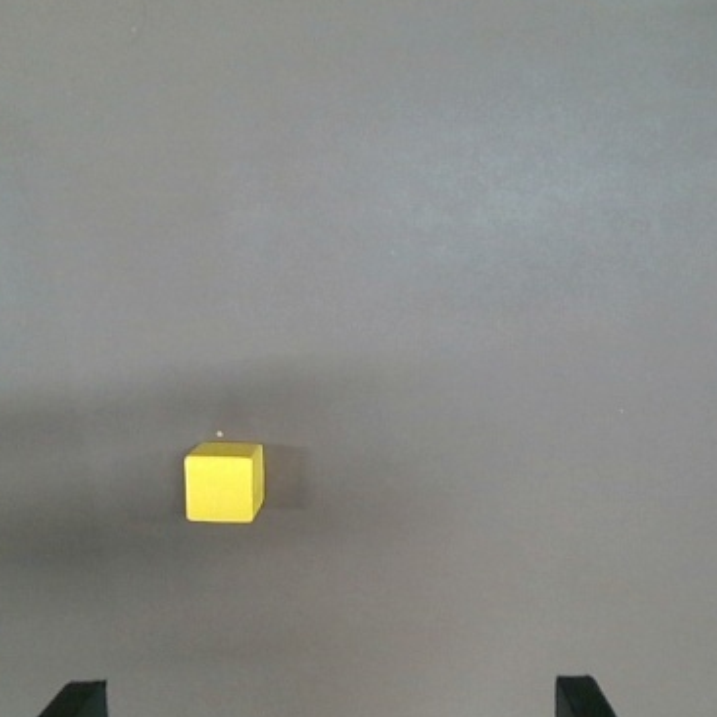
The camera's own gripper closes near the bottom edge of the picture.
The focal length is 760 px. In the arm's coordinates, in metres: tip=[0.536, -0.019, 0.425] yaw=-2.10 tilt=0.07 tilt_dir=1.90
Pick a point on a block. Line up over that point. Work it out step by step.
Block: pixel (224, 480)
Going straight down, the gripper lands at: (390, 399)
Offset right in the picture: about -0.117 m
Offset up in the picture: about -0.050 m
Picture right, in the arm's axes = (cos(yaw), sin(yaw)) = (cos(-2.10), sin(-2.10)) = (-0.505, -0.863)
Picture up, in the arm's axes = (-sin(yaw), cos(yaw)) = (0.863, -0.505)
Move = offset right * picture right + offset up * picture up = -0.117 * (-0.505, -0.863) + (-0.050) * (0.863, -0.505) = (0.016, 0.126) m
New position = tip + move = (0.536, -0.019) + (0.016, 0.126) = (0.552, 0.107) m
Length of the move = sqrt(0.016^2 + 0.126^2) = 0.127 m
Lined up to begin with (within 0.02 m)? 0.127 >= 0.02, so no
